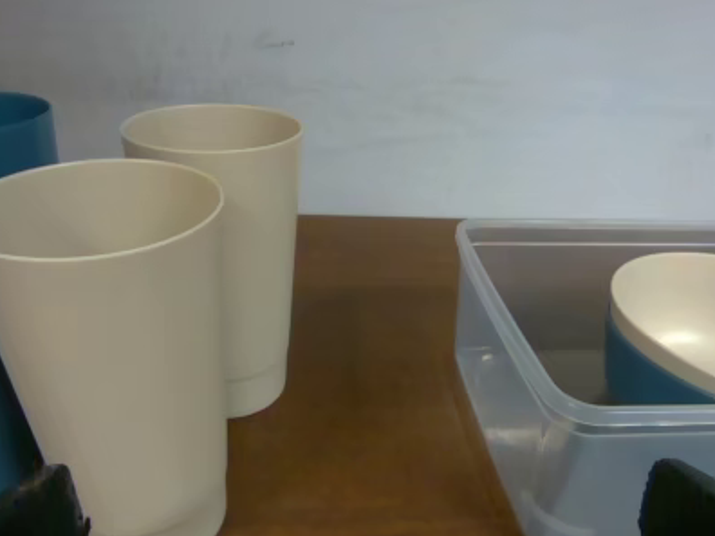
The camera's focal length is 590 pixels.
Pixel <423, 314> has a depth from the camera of 464 millimeters.
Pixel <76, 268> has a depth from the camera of 171 millimeters.
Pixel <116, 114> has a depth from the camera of 575 millimeters.
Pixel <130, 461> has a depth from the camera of 217 millimeters.
